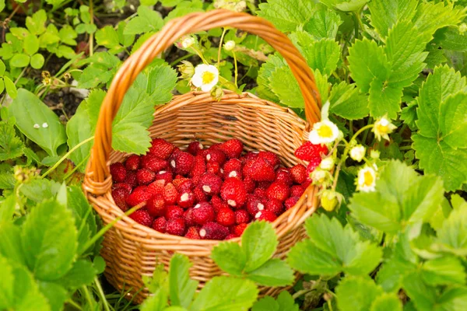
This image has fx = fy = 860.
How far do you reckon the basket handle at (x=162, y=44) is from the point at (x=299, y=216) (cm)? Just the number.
13.8

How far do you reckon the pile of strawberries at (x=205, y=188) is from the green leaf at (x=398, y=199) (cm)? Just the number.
15.8

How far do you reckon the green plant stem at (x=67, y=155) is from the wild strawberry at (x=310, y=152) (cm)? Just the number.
18.0

